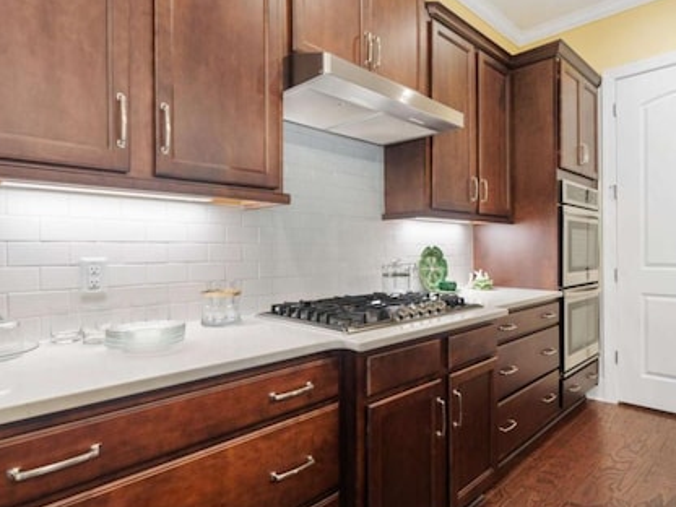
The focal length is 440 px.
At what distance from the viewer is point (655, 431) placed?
9.10 ft

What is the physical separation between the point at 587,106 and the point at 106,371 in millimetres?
3520

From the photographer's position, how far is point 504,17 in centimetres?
359

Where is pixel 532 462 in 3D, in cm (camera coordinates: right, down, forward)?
(111, 119, 245)

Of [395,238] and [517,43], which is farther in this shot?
[517,43]

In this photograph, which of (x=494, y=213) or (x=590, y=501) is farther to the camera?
(x=494, y=213)

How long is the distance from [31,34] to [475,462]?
2197 millimetres

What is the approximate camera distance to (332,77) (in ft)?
5.25

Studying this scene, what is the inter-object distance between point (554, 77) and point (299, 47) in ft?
6.56

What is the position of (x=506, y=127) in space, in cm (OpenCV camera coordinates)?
(120, -89, 303)

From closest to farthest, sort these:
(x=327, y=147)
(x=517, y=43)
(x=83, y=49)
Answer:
1. (x=83, y=49)
2. (x=327, y=147)
3. (x=517, y=43)

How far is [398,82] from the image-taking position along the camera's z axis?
218 cm

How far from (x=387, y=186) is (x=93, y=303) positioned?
1.65 m

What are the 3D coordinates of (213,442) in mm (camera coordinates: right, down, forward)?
(-322, 496, 1177)

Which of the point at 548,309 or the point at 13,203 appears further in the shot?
the point at 548,309

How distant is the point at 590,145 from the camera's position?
3.27 m

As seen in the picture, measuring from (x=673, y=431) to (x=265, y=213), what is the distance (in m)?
2.97

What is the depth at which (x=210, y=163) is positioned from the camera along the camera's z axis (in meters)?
1.51

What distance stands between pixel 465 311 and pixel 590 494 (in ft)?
3.62

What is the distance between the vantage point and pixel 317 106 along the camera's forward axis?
1.90m

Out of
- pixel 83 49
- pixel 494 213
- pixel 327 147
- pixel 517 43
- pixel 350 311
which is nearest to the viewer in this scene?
pixel 83 49

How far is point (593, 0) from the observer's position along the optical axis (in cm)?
329

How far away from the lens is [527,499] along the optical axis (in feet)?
6.85
